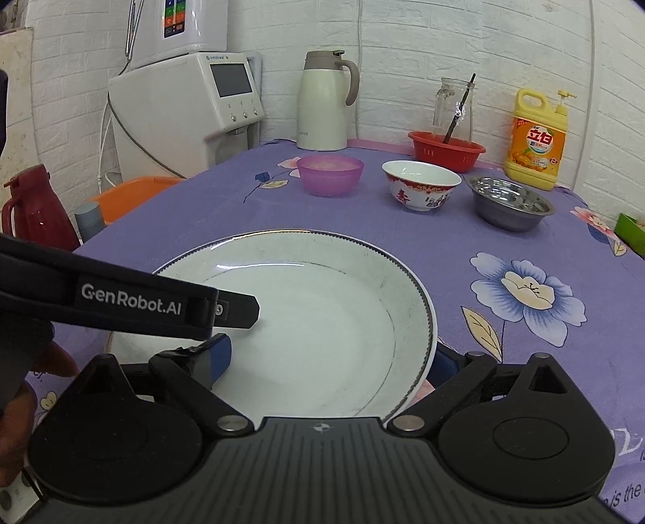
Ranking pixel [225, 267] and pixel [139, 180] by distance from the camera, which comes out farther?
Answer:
pixel [139, 180]
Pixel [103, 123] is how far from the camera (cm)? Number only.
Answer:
71.4
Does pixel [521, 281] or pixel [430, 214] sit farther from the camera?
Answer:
pixel [430, 214]
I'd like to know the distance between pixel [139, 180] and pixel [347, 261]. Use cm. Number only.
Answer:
80.2
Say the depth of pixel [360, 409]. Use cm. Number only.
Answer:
11.1
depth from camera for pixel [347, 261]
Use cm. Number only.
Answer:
17.7
